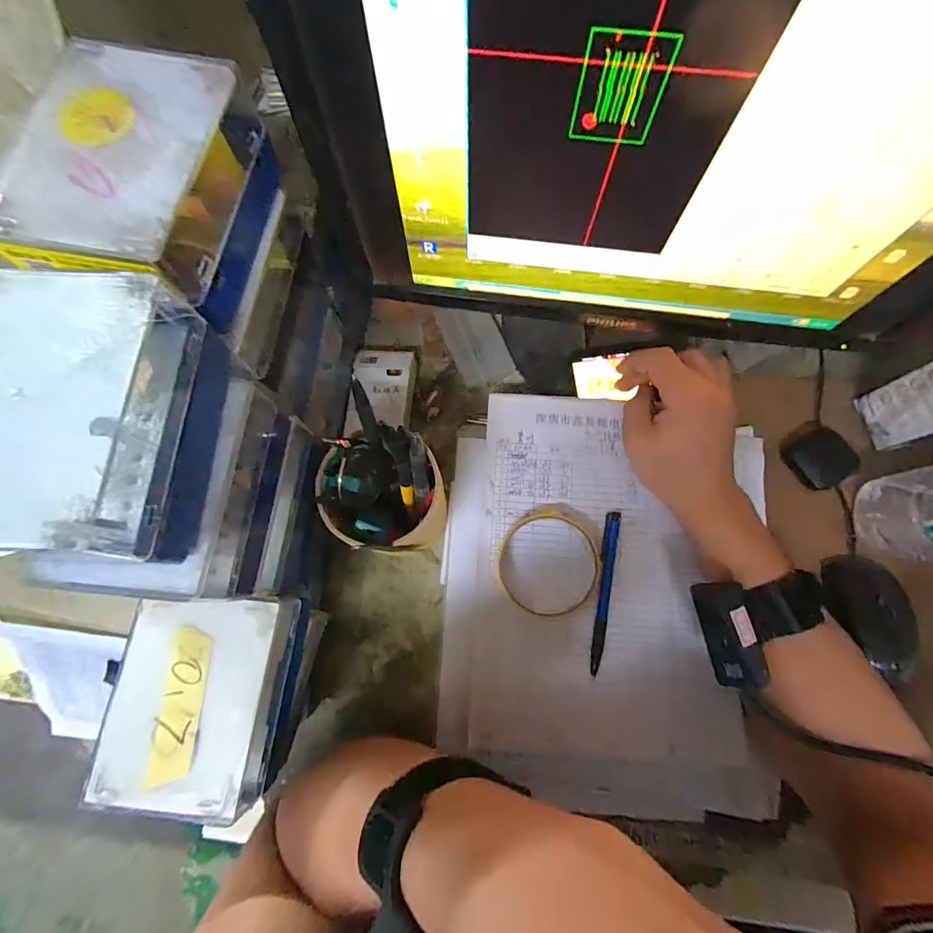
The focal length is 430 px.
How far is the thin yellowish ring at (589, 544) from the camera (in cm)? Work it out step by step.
Edge pixels: (548, 506), (548, 618)
Physical size ≈ 9.4 cm
Size in pixels = 618 - 506 = 112 px
Depth = focal length × physical size / size in pixels = 430 × 9.4 / 112 = 36.1 cm
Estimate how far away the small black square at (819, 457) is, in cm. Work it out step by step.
Edge pixels: (792, 431), (839, 486)
Physical size ≈ 6.6 cm
Size in pixels = √((839 - 792)² + (486 - 431)²) = 72 px
Depth = focal length × physical size / size in pixels = 430 × 6.6 / 72 = 39.4 cm
